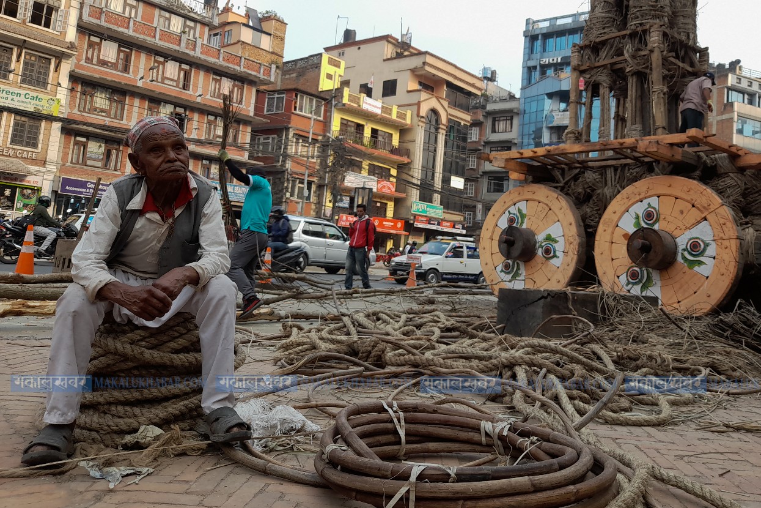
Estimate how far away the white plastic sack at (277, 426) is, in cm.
241.0
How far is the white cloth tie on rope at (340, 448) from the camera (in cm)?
185.4
